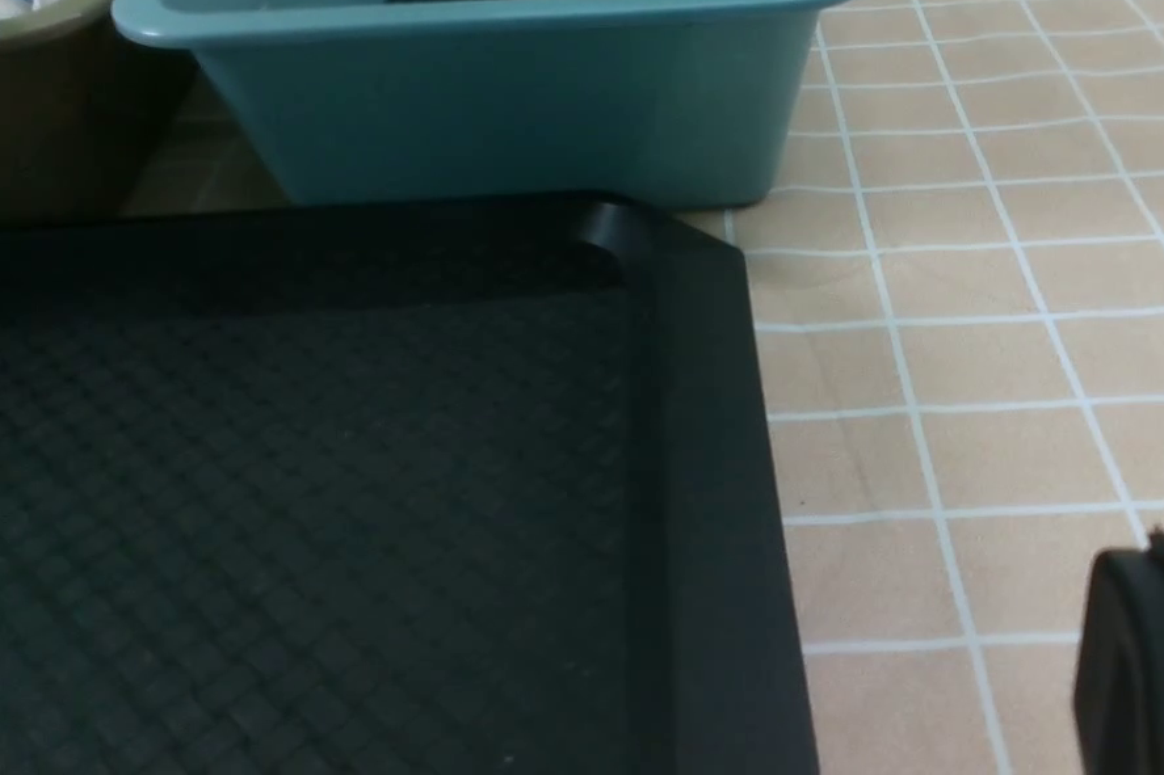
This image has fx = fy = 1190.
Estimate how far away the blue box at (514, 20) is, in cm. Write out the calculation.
Actual size ≈ 20.0 cm
Opposite edges: (117, 20), (816, 20)
Size in the image = 816 - 117 = 699 px
Distance from the camera = focal length · actual size / size in the image = 1190 · 20.0 / 699 = 34.0 cm
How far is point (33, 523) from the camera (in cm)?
30.1
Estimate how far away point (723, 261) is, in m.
0.341
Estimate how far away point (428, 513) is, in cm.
30.2
